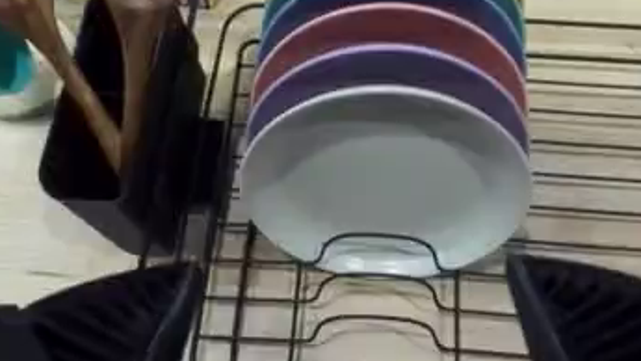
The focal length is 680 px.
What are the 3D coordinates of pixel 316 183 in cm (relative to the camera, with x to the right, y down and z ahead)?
(-0.2, 0.2, 43.2)

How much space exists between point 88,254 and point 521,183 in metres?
0.307

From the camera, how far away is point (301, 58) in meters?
0.382

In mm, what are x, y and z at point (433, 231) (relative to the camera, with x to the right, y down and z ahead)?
(76, 34, 451)

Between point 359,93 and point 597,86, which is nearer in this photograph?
point 359,93

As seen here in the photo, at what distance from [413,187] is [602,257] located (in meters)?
0.161

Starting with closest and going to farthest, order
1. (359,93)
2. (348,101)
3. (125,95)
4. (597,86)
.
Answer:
1. (359,93)
2. (348,101)
3. (125,95)
4. (597,86)

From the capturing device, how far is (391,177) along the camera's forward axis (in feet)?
1.381

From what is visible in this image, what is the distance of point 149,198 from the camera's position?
15.98 inches

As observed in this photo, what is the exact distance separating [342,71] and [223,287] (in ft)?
0.638

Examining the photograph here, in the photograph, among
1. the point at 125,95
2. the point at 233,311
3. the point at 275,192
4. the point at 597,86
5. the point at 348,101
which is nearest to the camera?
the point at 348,101

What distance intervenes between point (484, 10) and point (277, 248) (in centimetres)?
21.9

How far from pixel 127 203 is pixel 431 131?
6.93 inches

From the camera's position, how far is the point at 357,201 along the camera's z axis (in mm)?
441

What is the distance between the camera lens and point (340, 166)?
41.8 centimetres

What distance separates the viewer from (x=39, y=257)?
1.630ft

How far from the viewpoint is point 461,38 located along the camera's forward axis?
368 millimetres

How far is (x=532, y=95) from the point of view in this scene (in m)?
0.541

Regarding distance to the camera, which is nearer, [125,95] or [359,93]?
[359,93]

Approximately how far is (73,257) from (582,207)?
37.4cm

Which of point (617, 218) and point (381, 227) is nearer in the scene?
point (381, 227)

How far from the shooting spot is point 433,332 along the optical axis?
0.461 metres

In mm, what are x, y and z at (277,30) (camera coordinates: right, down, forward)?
(-25, -89, 411)
